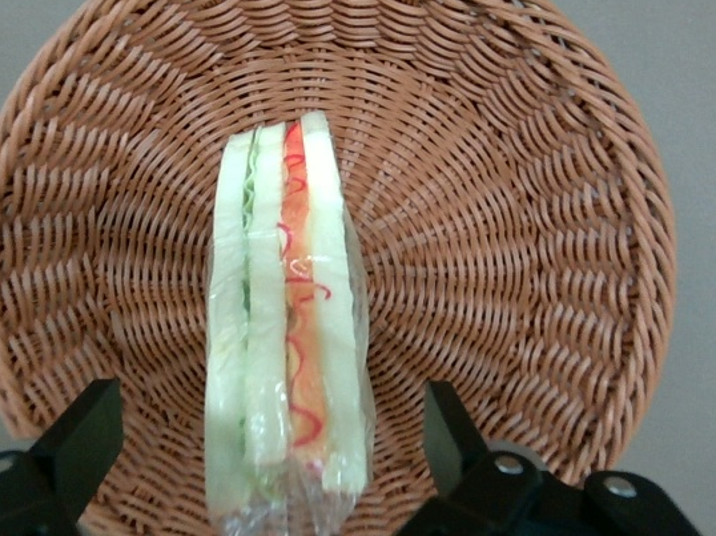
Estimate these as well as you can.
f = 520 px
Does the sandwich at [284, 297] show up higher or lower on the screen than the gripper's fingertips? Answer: Higher
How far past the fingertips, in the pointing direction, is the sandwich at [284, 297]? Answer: 0.4 in
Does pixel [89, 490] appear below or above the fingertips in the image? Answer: Below
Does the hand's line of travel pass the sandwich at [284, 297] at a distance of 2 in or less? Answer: Yes
